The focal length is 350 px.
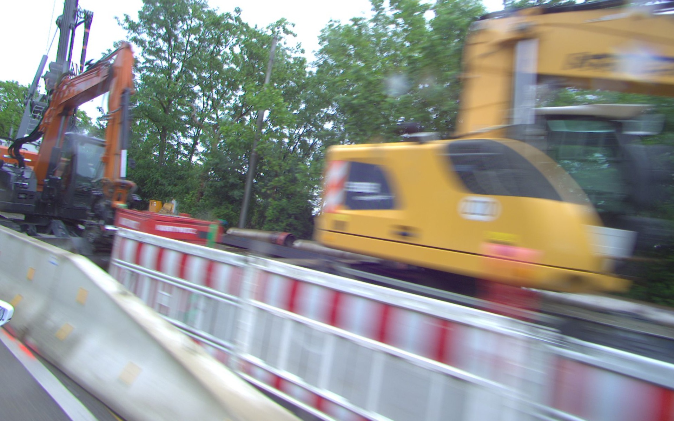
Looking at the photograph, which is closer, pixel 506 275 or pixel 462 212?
pixel 506 275

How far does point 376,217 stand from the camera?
3.41 metres

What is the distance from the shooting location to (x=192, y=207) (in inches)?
751

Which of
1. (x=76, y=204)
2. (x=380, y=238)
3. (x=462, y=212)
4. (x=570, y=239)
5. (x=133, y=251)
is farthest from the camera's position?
(x=76, y=204)

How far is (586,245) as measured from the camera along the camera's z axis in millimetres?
2540

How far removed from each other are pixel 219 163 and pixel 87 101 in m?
9.55

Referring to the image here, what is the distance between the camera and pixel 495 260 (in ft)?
8.80

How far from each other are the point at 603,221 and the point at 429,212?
1.90m

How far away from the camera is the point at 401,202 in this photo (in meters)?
3.25

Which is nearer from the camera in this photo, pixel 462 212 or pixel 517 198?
pixel 517 198

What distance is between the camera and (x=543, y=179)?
9.47 ft

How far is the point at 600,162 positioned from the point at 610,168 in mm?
99

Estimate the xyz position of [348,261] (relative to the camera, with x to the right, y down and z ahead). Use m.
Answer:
(0.16, 0.63, 5.51)

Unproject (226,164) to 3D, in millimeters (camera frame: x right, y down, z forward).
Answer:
(-5312, -2538, 16467)

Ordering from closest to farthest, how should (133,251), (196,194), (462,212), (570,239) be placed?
(570,239)
(462,212)
(133,251)
(196,194)

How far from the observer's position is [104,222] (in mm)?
5516

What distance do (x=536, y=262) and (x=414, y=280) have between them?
159cm

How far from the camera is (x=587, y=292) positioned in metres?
2.64

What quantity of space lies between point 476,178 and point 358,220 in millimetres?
1186

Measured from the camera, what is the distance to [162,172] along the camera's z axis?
20801 millimetres

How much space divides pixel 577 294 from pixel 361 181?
6.94ft

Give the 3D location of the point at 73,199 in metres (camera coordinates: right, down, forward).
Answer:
(-5.86, -0.43, 7.64)

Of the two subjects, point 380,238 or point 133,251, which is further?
point 133,251
